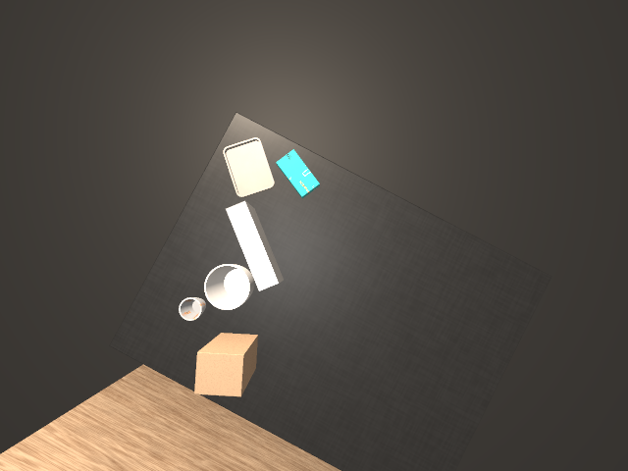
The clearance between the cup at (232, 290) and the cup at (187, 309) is 3.5 cm.
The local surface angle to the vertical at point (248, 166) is 90 deg.
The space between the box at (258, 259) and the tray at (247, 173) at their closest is 2.9 cm.
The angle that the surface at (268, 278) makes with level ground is 0 deg.
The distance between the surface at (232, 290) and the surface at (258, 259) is 16.7 cm.
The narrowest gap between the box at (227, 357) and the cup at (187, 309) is 5.4 cm.
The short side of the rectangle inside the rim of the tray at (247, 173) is 8.0 cm.
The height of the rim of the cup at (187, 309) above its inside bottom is 6.4 cm.
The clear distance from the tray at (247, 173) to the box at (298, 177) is 1.7 cm.
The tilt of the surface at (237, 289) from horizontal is 0 deg.
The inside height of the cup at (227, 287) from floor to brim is 13.0 cm.
